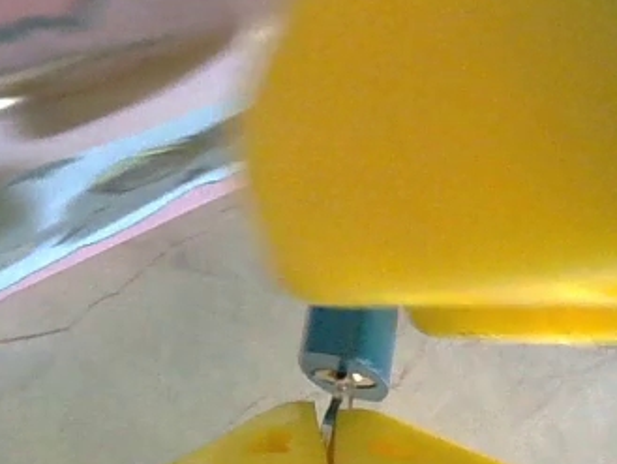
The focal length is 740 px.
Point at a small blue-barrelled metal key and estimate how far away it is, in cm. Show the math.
Position in the image: (351, 352)
Opposite edges: (301, 353), (393, 359)
Apparent span = √((393 - 301)² + (359 - 353)²) = 92 px
True span ≈ 1.1 cm
Depth = focal length × true span / apparent span = 740 × 1.1 / 92 = 8.8 cm
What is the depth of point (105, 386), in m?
0.113
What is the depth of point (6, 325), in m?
0.109
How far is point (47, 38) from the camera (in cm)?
12.3
